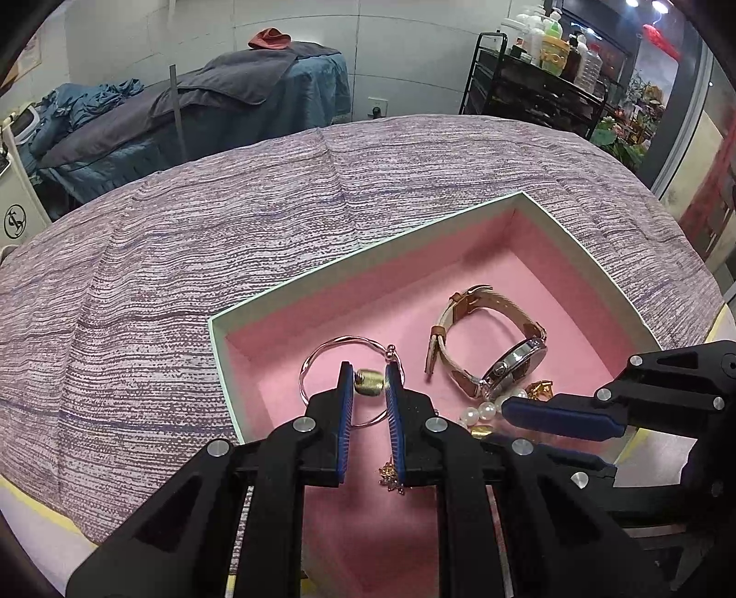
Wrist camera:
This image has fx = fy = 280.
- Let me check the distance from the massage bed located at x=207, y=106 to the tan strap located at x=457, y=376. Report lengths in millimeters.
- Roughly 748 millimeters
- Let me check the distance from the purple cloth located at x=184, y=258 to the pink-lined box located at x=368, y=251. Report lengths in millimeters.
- Roughly 150 millimeters
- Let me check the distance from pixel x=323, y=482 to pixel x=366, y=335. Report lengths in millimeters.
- Roughly 96 millimeters
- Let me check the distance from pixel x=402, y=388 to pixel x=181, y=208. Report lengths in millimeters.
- Roughly 252 millimeters
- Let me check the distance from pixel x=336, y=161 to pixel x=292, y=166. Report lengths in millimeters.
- Roughly 44 millimeters
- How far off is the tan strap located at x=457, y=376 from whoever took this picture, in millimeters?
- Roughly 130 millimeters
